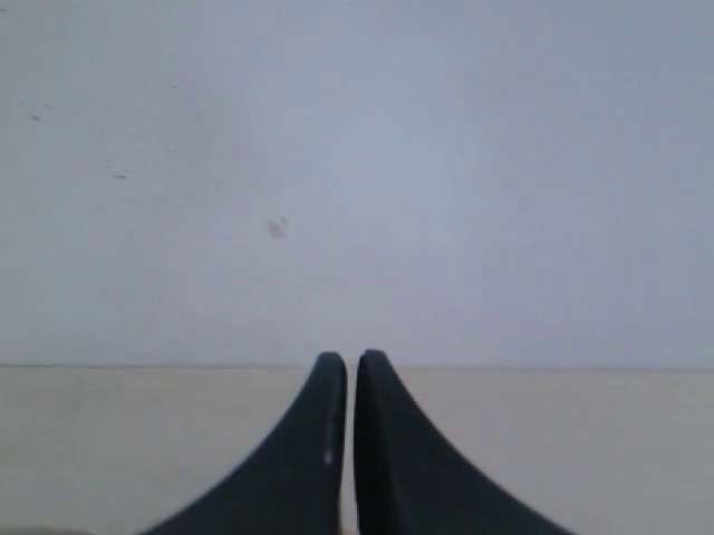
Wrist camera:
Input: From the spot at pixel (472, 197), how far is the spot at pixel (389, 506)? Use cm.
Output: 56.1 centimetres.
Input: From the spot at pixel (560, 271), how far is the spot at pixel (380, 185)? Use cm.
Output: 22.6 centimetres.
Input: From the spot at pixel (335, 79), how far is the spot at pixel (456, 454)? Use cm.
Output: 54.0 centimetres.
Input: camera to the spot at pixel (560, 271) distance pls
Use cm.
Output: 62.6 centimetres.
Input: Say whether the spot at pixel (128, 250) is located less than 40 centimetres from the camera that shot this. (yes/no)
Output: No.
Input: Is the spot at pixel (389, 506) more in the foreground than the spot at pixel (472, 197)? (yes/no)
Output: Yes.
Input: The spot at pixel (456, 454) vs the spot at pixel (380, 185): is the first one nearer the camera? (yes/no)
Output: Yes.
